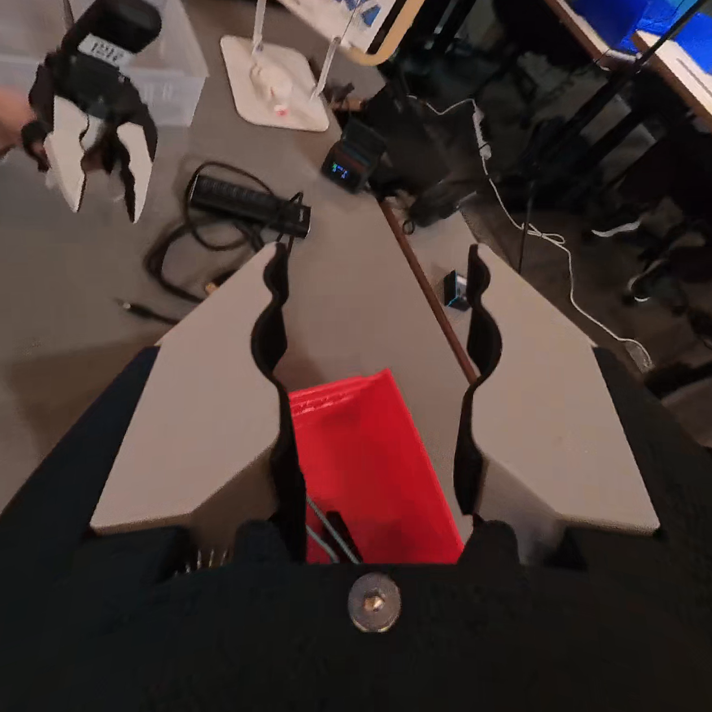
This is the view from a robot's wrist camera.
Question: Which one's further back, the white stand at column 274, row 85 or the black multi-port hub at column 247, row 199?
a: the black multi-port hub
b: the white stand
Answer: b

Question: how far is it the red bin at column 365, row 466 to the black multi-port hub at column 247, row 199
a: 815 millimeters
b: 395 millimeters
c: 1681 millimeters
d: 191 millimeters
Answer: b

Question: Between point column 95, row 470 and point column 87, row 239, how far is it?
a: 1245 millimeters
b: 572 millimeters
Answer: b

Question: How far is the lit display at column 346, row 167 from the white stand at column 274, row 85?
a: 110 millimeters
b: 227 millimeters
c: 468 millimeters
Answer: b

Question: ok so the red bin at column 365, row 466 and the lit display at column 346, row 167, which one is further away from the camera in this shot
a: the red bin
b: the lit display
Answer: b

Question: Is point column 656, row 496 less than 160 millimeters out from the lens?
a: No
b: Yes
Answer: b

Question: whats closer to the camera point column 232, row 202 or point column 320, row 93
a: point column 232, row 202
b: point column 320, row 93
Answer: a

